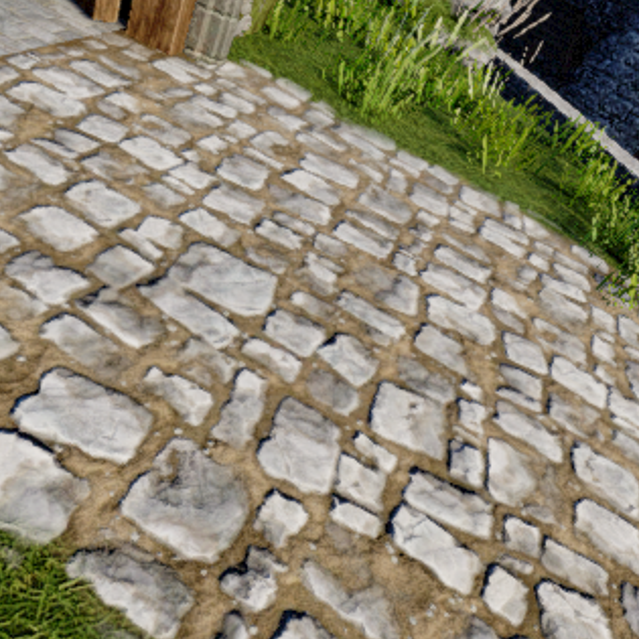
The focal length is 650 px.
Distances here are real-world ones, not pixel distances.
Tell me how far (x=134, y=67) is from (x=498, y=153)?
10.9ft

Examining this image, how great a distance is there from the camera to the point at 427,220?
14.7 ft

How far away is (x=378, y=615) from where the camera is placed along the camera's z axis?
2.18 meters

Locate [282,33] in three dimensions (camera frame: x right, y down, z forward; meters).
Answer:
(-0.37, -2.87, 6.28)

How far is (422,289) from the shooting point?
3.77m

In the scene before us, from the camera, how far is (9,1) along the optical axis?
15.2ft

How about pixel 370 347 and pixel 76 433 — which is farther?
pixel 370 347

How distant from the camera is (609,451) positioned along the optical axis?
326 cm

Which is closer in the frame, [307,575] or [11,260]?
[307,575]

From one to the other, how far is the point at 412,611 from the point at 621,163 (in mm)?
7200

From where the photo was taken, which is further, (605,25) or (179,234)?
(605,25)

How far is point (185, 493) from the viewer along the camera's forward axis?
2.21 metres

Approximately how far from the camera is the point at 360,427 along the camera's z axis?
2.76 metres

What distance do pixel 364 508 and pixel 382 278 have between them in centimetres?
154

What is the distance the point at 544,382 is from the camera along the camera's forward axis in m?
3.50

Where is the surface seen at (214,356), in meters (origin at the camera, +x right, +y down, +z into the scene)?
(-0.44, 0.14, 2.73)

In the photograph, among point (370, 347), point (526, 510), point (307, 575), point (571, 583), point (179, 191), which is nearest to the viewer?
point (307, 575)

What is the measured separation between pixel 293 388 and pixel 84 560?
43.1 inches

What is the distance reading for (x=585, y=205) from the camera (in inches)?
225

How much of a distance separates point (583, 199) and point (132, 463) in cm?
515

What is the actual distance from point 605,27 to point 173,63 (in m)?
16.9

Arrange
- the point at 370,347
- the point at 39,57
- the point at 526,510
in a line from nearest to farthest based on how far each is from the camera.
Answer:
the point at 526,510
the point at 370,347
the point at 39,57

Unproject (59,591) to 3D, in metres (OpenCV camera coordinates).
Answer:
(-0.72, 0.74, 1.84)
